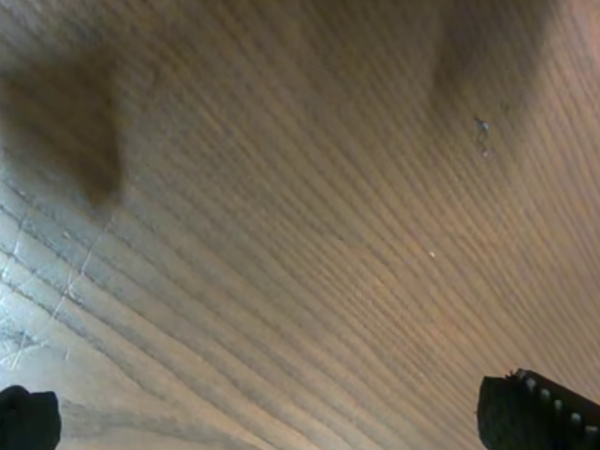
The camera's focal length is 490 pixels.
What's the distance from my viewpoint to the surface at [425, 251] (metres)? Around 0.177 metres.
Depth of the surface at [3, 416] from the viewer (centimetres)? Roughly 7.8 centimetres from the viewpoint.
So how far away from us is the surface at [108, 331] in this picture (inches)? Close to 5.5 inches.
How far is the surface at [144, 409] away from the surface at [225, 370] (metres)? About 0.029 metres, straight-line.
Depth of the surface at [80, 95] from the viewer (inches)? 4.4 inches.
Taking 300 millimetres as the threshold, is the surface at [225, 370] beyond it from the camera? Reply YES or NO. NO.
